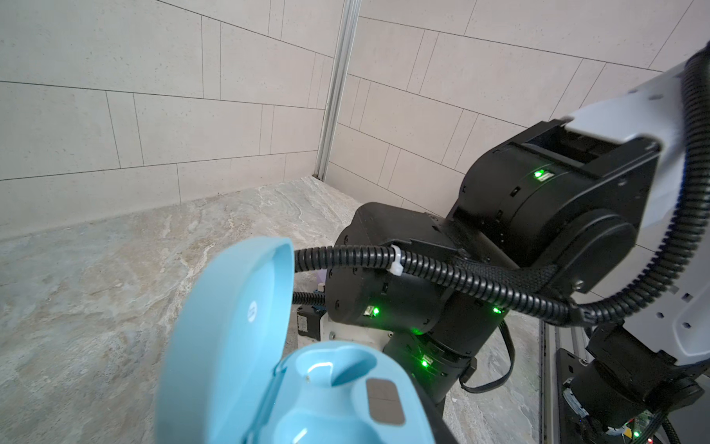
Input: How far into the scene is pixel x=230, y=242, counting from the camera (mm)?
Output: Approximately 487 mm.
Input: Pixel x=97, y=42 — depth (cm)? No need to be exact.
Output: It's roughly 39 cm from the lens.
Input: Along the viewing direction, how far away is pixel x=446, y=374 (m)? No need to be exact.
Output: About 0.19 m from the camera.
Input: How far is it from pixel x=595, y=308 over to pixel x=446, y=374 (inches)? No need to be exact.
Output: It's about 4 in.
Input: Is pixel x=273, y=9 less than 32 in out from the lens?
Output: yes
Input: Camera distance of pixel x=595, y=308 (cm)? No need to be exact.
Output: I'd say 14 cm.
